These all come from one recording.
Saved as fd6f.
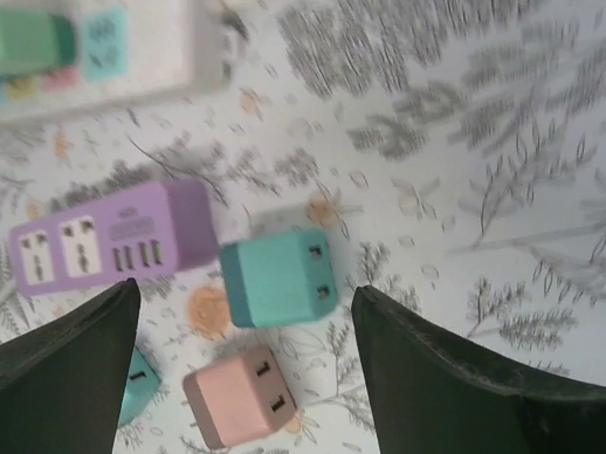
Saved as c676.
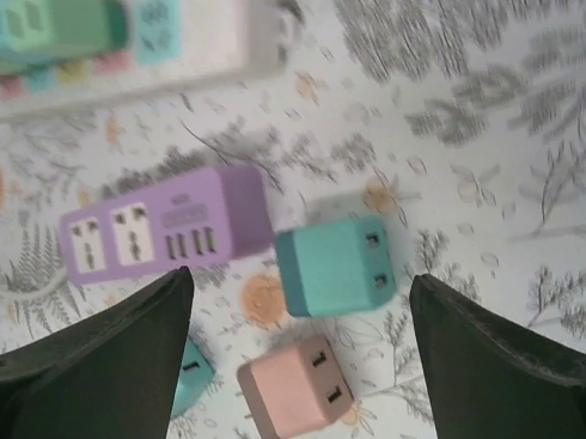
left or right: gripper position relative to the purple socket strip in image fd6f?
right

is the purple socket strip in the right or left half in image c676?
left

